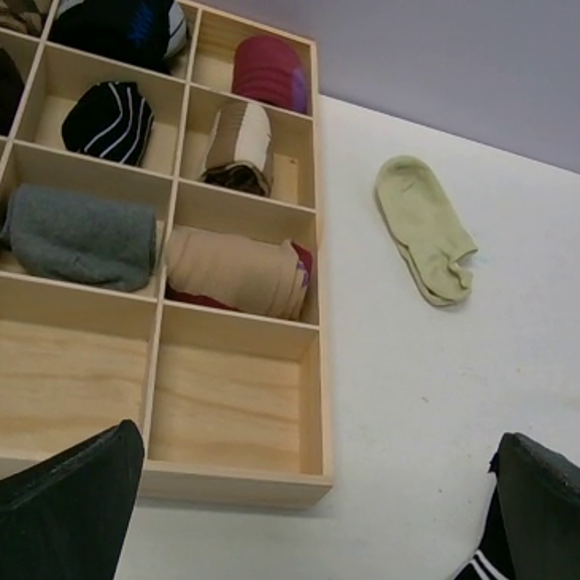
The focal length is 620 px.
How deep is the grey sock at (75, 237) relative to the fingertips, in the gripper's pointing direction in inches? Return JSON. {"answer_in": 9.7}
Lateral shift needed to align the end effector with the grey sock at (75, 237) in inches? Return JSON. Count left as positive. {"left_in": 6.9}
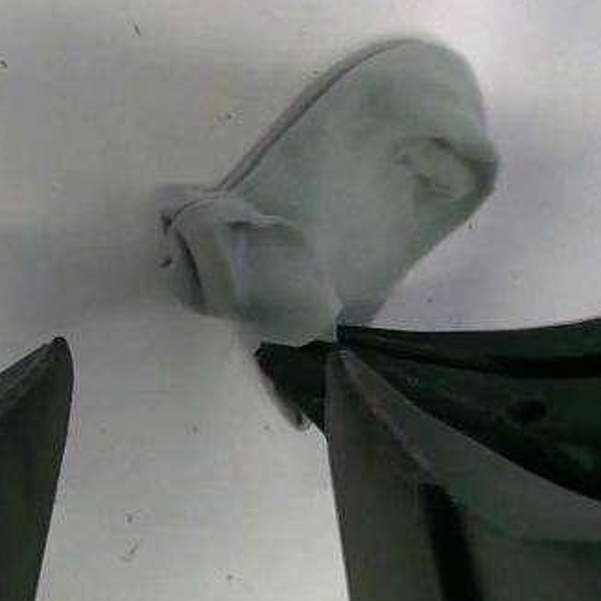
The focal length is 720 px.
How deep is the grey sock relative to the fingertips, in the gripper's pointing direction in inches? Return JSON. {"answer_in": 3.8}
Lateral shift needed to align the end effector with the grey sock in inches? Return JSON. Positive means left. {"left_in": -2.1}
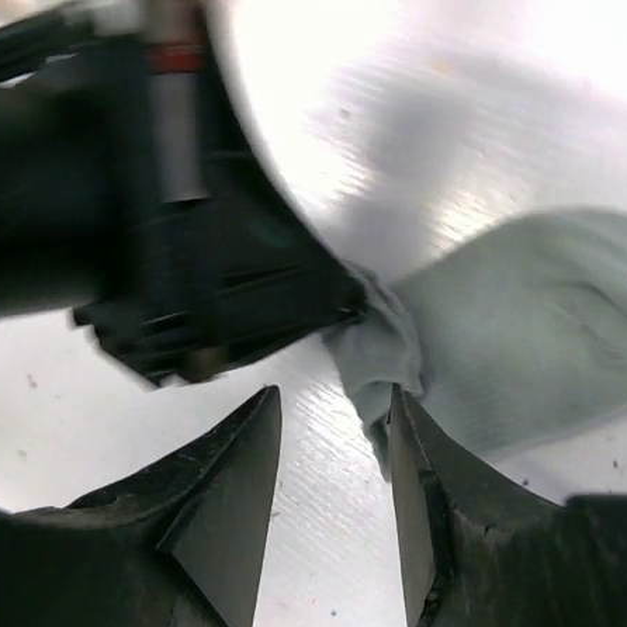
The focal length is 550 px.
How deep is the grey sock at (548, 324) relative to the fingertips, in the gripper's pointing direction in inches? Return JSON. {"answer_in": 2.1}
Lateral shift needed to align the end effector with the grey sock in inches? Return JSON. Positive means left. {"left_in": -3.0}
